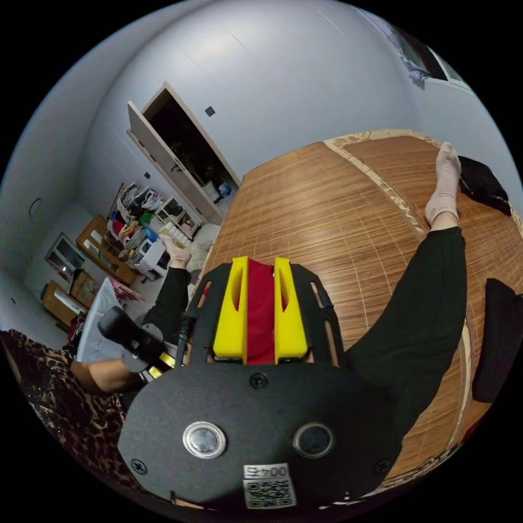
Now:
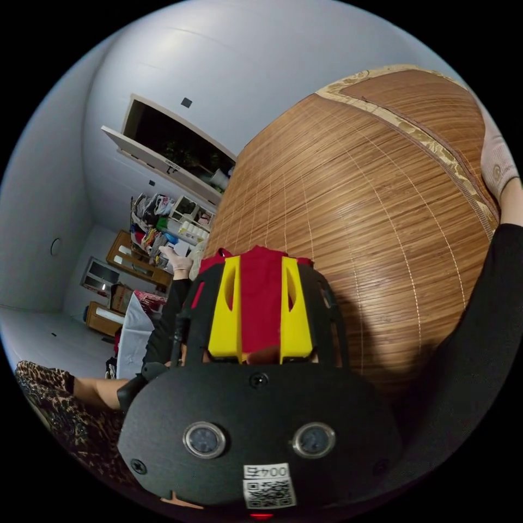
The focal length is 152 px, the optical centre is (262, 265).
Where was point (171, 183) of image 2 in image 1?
[165, 181]
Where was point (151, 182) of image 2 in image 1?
[147, 174]
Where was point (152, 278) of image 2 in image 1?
[116, 273]
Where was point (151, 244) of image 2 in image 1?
[130, 236]
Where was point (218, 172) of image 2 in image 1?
[209, 184]
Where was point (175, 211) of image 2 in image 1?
[162, 209]
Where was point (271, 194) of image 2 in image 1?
[288, 212]
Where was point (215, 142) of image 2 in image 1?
[221, 156]
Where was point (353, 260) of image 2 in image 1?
[347, 250]
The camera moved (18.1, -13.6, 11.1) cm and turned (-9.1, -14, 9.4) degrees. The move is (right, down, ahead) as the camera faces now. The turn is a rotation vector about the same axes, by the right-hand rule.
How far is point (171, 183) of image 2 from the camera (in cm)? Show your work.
Same point in image 1: (165, 181)
Lens distortion: too large to triangulate
Depth: about 210.2 cm
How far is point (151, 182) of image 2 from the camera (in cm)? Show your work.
Same point in image 1: (147, 174)
Lens distortion: too large to triangulate
Depth: about 204.3 cm
